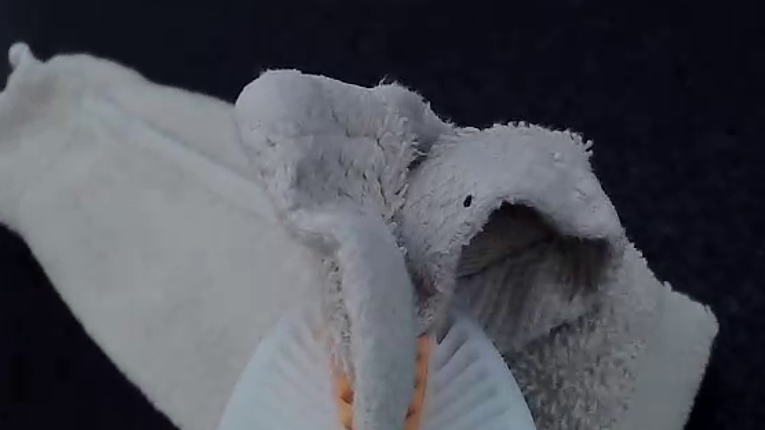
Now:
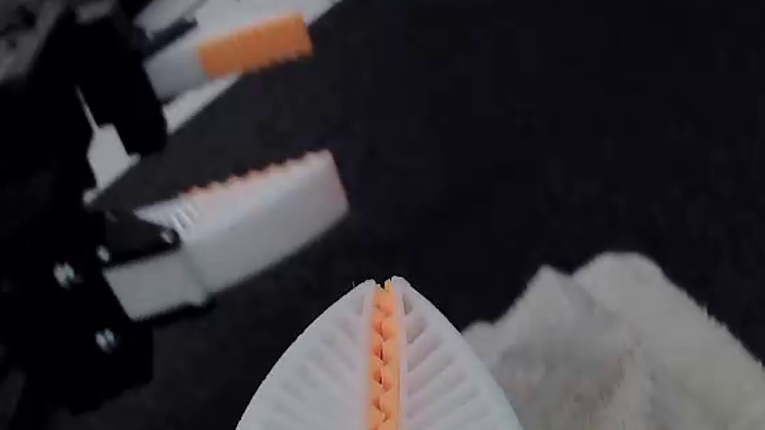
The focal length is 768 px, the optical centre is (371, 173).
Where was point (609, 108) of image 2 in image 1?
[96, 2]
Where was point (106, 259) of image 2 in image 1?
out of view
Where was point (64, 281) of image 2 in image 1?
out of view
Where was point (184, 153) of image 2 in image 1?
out of view
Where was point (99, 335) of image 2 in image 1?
out of view
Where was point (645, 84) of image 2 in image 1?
out of view
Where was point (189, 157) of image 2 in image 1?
out of view
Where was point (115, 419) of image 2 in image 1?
out of view
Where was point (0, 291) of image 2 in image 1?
out of view
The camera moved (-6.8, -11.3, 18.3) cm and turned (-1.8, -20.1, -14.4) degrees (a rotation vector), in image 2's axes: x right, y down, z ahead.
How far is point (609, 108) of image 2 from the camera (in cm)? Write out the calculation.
Match in image 1: (96, 2)
Lens distortion: too large to triangulate
Estimated depth ≈ 26.6 cm
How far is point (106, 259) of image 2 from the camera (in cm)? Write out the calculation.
Match in image 1: out of view, so can't triangulate
Estimated depth ≈ 16.7 cm
